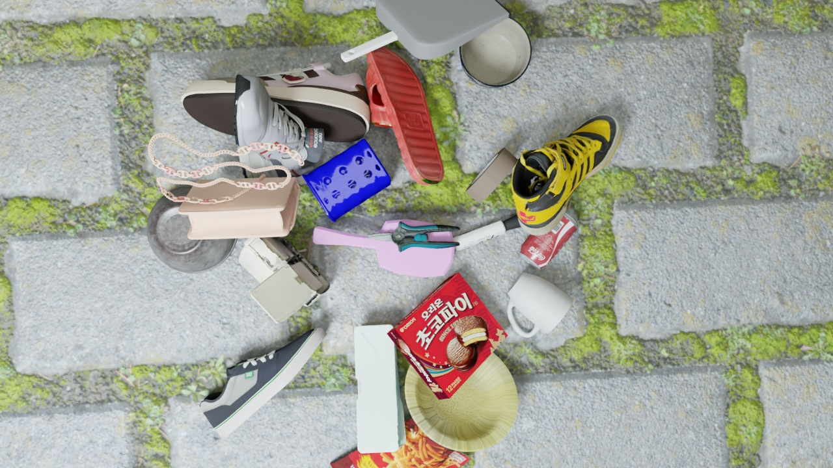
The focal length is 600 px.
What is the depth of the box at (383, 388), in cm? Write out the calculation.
Opposite edges: (376, 324), (382, 452)
Real span parallel to the image plane: about 20.4 cm
Span in pixels = sqrt((382 - 376)^2 + (452 - 324)^2) = 128 px
Distance = focal length * real span / span in pixels = 600 * 20.4 / 128 = 95.6 cm
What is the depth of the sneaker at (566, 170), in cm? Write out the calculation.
Opposite edges: (613, 117), (521, 227)
Real span parallel to the image plane: about 22.4 cm
Span in pixels = sqrt((613 - 521)^2 + (227 - 117)^2) = 143 px
Distance = focal length * real span / span in pixels = 600 * 22.4 / 143 = 94.0 cm
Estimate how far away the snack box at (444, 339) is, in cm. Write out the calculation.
Opposite edges: (413, 369), (485, 306)
Real span parallel to the image plane: about 15.3 cm
Span in pixels = sqrt((485 - 413)^2 + (369 - 306)^2) = 96 px
Distance = focal length * real span / span in pixels = 600 * 15.3 / 96 = 95.6 cm
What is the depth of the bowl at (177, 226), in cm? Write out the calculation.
Opposite edges: (157, 201), (215, 266)
Real span parallel to the image plane: about 13.9 cm
Span in pixels = sqrt((215 - 157)^2 + (266 - 201)^2) = 87 px
Distance = focal length * real span / span in pixels = 600 * 13.9 / 87 = 95.9 cm
